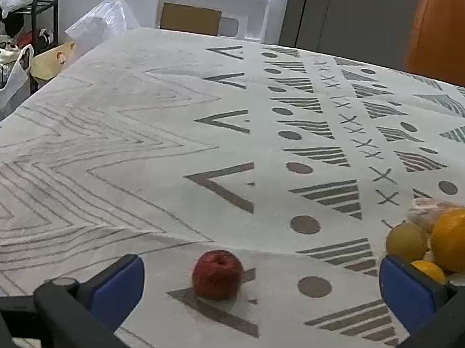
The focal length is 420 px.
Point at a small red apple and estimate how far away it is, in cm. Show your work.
Pixel: (216, 278)
Endpoints: (192, 275), (242, 275)
Span in the image = 242 - 192 = 50 px
Real span ≈ 2.4 cm
Depth = focal length * real span / span in the image = 420 * 2.4 / 50 = 20.2 cm
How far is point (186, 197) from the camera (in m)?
0.243
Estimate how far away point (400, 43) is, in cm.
170.3
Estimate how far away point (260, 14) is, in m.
1.633
